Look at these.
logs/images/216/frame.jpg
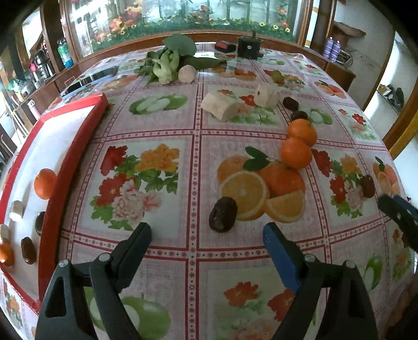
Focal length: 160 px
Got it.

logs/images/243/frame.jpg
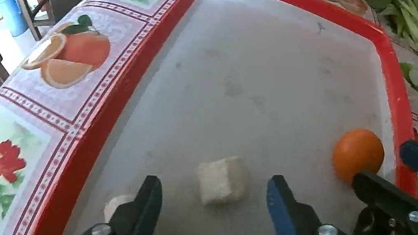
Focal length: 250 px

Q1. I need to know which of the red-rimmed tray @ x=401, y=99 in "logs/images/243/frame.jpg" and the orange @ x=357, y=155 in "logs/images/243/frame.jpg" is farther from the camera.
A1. The farther one is the red-rimmed tray.

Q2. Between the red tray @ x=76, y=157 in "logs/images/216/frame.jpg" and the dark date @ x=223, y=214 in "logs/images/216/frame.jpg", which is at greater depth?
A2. I'd go with the red tray.

